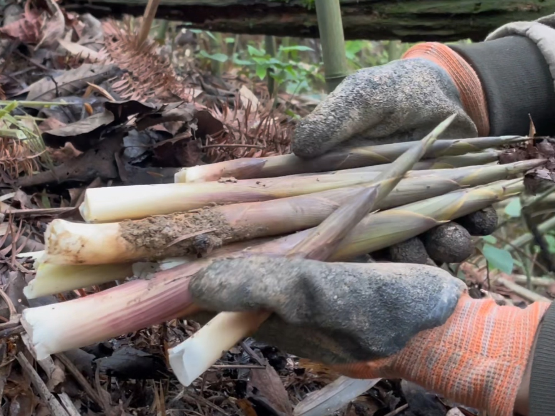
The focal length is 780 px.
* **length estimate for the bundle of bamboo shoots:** 12.1 inches
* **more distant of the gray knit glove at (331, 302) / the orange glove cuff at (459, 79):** the orange glove cuff
